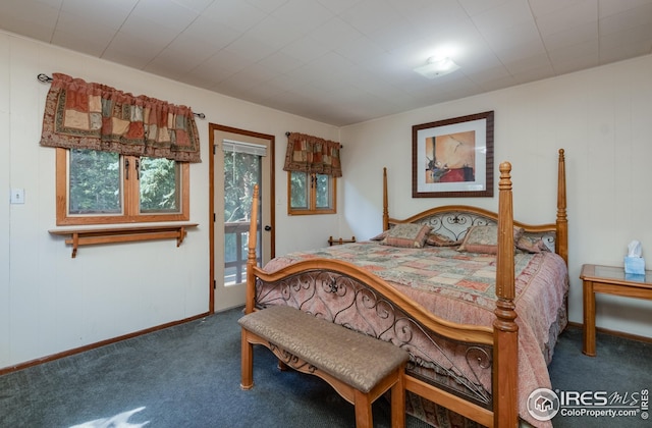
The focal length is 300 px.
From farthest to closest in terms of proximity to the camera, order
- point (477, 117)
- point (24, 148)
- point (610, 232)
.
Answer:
point (477, 117), point (610, 232), point (24, 148)

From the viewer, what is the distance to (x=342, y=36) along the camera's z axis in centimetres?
228

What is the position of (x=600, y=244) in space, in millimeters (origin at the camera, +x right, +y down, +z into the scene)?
(2578, 282, 2803)

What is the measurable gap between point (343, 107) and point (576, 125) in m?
2.49

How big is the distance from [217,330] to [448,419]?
2207 mm

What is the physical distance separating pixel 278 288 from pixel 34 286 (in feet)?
6.24

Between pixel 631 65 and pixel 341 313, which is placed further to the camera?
pixel 631 65

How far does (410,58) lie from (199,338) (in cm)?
316

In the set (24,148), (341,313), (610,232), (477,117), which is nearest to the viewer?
(341,313)

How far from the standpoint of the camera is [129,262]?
279cm

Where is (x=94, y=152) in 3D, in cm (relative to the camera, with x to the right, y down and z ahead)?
(-202, -54, 261)

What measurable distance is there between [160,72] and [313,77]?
58.5 inches

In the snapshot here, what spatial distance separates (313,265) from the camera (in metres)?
2.03

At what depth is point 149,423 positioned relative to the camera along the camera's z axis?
169 cm

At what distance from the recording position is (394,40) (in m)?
2.32

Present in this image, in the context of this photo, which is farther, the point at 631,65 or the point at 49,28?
the point at 631,65

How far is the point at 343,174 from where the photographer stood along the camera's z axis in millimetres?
4902

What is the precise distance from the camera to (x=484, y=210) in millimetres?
3461

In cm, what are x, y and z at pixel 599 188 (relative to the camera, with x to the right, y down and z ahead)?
(257, -24, 280)

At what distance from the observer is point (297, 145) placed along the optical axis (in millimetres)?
4227

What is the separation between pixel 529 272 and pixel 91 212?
3.54 meters

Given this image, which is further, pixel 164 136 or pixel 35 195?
pixel 164 136

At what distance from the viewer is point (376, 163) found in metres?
4.47
